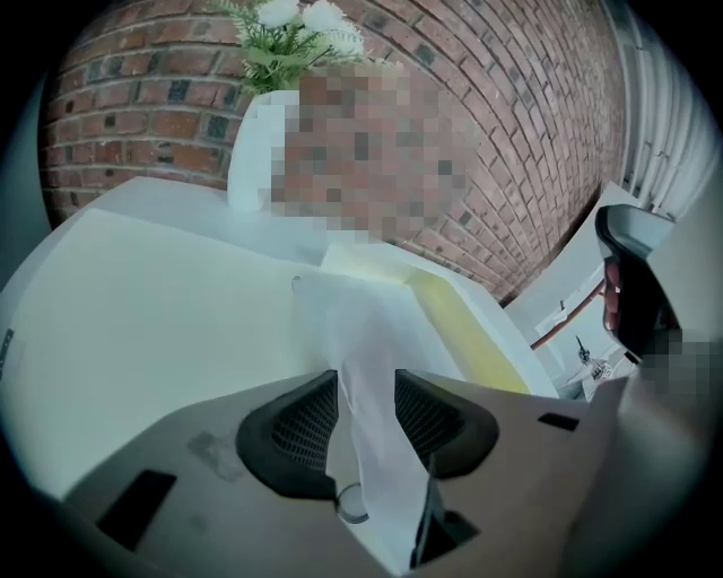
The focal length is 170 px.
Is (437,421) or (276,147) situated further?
(276,147)

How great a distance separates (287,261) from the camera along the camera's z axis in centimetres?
19.4

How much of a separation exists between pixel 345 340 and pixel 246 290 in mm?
103

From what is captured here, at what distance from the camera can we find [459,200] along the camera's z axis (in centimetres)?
40.8

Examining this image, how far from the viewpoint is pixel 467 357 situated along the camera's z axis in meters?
0.210

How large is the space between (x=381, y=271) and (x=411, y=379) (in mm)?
186

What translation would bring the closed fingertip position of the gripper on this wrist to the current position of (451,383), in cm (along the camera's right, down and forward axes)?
(3.5, -0.5, -3.6)

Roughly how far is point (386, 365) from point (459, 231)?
0.502m

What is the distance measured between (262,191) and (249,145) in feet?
0.246

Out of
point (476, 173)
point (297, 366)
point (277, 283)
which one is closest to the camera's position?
point (297, 366)

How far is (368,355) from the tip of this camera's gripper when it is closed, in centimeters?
5.2

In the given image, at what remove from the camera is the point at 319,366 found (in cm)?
12.7

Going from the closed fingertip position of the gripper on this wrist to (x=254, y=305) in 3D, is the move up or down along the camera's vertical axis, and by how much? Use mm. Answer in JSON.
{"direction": "up", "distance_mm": 38}

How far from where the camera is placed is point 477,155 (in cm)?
31.7

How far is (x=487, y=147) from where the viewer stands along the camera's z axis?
30.2 cm

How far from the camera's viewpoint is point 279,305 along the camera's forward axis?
14.7 cm

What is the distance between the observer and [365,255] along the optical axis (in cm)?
23.2

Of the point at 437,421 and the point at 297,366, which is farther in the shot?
the point at 297,366

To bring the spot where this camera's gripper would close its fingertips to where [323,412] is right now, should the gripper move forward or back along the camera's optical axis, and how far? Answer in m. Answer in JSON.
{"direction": "back", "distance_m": 0.032}

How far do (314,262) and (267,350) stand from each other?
138mm

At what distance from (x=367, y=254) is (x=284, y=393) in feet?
0.646

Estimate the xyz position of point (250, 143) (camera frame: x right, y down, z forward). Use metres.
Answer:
(-0.158, -0.197, 0.166)

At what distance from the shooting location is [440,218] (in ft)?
1.437

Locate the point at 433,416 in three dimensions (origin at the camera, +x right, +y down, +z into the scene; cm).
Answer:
(3.1, 5.8, 6.3)

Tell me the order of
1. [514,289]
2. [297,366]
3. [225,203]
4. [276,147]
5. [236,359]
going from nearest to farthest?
[236,359]
[297,366]
[276,147]
[225,203]
[514,289]

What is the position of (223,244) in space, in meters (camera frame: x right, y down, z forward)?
(-0.153, -0.046, 0.150)

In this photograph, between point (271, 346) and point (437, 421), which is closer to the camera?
point (437, 421)
